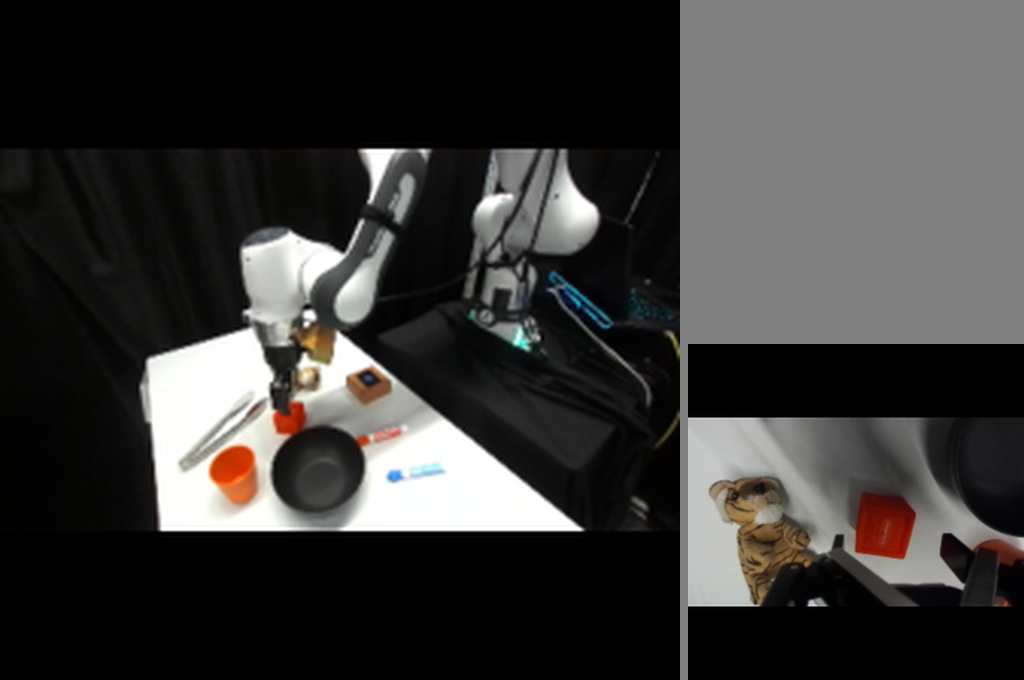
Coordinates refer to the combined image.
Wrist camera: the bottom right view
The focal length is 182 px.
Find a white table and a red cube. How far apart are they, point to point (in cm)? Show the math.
White table: at (823, 457), depth ≈ 21.6 cm
Red cube: at (885, 524), depth ≈ 19.3 cm
Gap in the image plane ≈ 10.5 cm
Depth gap = 21.6 - 19.3 = 2.3 cm
Total distance = √(gap in the image plane² + depth gap²) = √(10.5² + 2.3²) = 10.7 cm
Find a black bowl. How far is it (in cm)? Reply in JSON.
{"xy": [984, 467], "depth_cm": 21.5}
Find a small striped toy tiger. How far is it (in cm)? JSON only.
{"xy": [759, 527], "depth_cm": 20.4}
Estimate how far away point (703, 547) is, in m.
0.259
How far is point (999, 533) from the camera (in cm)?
24.6
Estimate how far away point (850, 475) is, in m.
0.222
